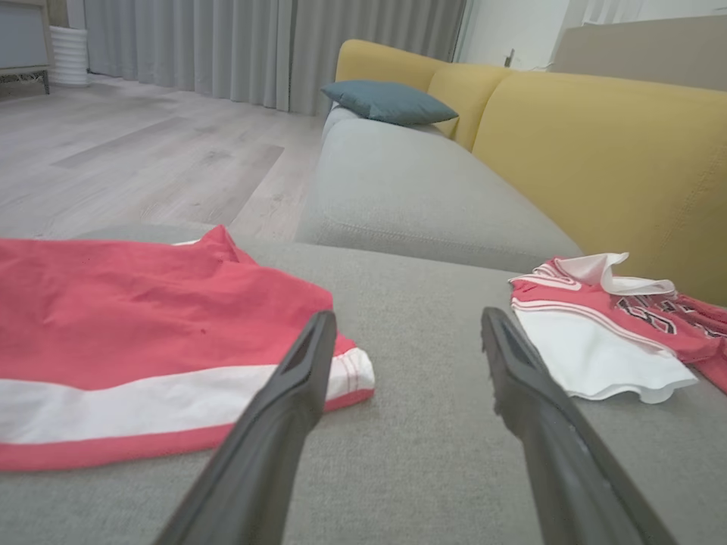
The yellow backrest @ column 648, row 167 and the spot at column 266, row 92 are 344 centimeters apart.
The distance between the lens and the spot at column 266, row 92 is 345 centimeters.
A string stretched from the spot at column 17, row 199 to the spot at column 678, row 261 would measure 174 centimeters.
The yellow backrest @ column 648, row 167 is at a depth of 63 centimeters.
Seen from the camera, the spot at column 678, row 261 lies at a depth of 60 centimeters.
